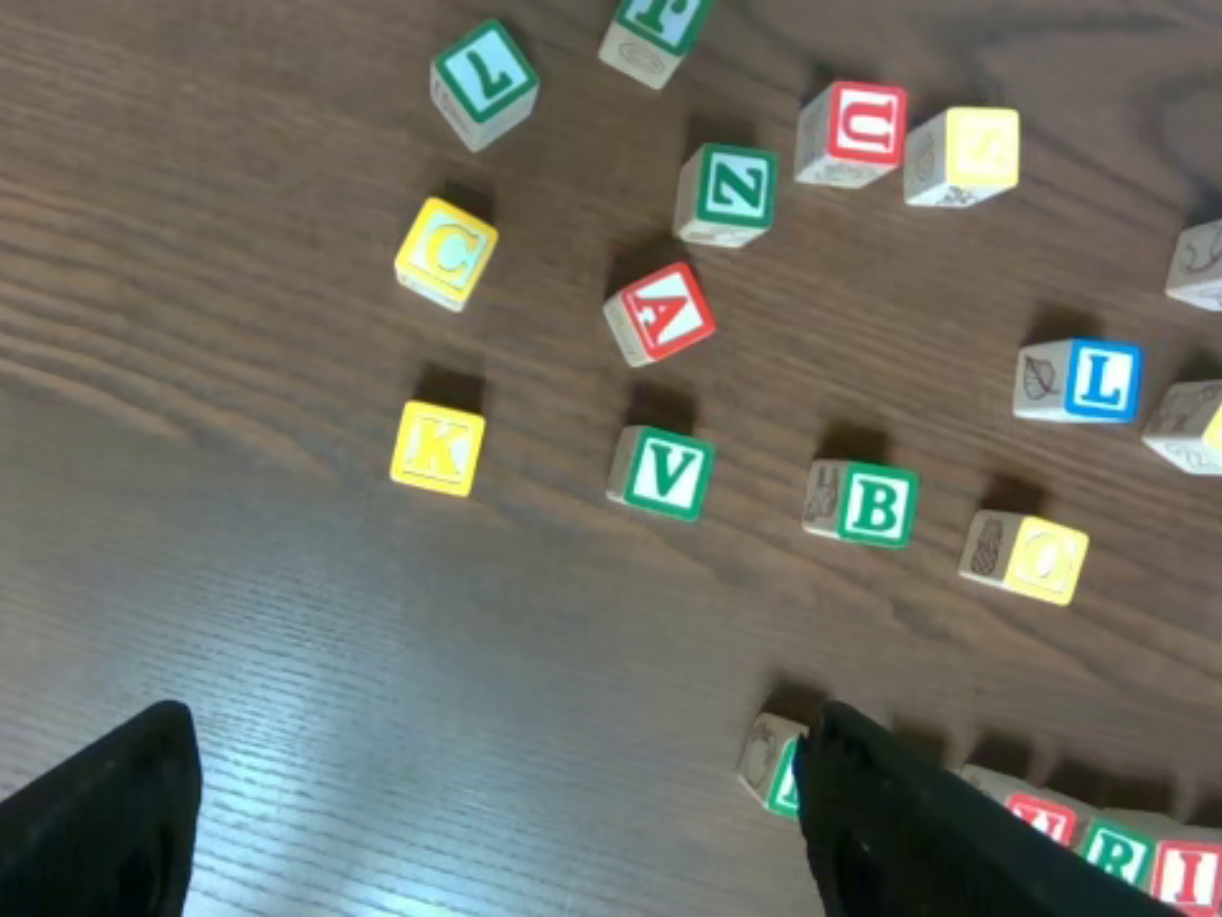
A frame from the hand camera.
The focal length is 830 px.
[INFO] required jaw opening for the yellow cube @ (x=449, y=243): 31mm
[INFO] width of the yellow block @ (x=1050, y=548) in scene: 28mm
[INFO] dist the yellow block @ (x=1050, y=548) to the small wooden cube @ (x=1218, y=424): 87mm
